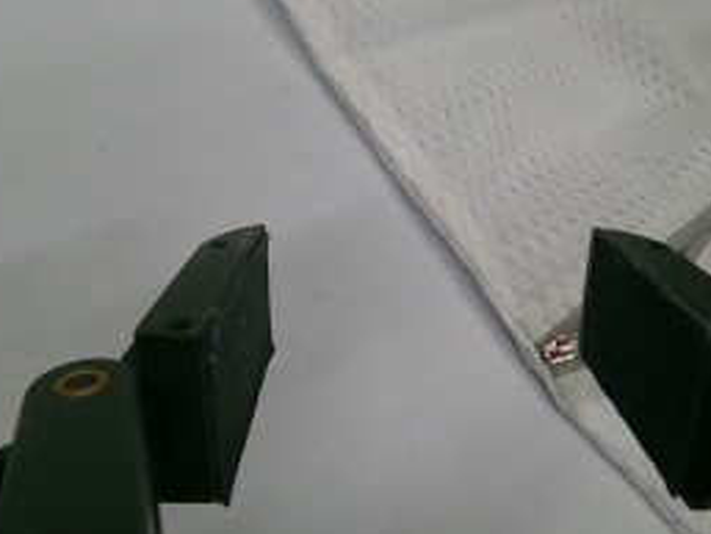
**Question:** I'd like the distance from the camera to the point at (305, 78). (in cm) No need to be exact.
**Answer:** 19

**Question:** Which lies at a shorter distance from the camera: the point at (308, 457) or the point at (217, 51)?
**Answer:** point at (308, 457)

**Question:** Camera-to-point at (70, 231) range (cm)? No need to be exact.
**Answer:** 15

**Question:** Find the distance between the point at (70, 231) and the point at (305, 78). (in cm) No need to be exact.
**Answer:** 8

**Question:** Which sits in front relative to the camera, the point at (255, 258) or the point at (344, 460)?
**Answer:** point at (255, 258)

